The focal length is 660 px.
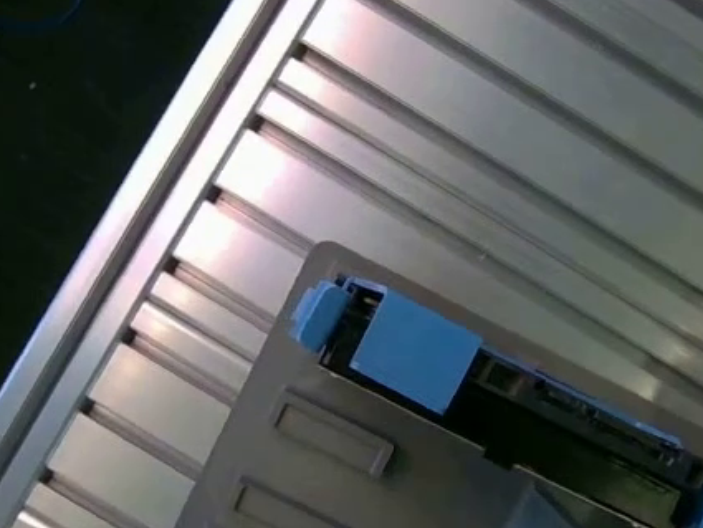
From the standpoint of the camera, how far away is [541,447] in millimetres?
158

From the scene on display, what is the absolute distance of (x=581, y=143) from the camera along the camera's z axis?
1.044 feet

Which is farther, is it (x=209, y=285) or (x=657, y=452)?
(x=209, y=285)

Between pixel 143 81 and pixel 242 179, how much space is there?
918 millimetres

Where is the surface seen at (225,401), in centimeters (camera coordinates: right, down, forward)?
(-6.1, 6.6, 31.3)

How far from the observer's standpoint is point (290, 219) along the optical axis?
31.7cm

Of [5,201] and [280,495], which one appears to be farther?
[5,201]

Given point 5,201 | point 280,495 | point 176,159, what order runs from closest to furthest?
point 280,495 < point 176,159 < point 5,201

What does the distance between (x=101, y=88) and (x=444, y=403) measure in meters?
1.136

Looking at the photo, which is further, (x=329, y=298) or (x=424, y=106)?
(x=424, y=106)

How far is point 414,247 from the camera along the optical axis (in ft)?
1.035

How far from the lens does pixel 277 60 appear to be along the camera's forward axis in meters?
0.320

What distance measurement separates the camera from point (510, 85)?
0.321 meters

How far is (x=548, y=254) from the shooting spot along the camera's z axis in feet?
1.037

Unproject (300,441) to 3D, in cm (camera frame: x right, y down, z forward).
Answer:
(-2.4, 8.3, 30.2)

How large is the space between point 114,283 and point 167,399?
62 mm

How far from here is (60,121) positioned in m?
1.142

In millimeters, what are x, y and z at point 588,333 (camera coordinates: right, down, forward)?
(115, 34, 314)

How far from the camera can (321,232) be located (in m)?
0.316

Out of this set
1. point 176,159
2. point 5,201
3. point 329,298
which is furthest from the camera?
point 5,201

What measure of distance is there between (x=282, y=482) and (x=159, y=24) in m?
1.032

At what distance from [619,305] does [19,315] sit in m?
1.066

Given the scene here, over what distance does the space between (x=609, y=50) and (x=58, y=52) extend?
1.075 m
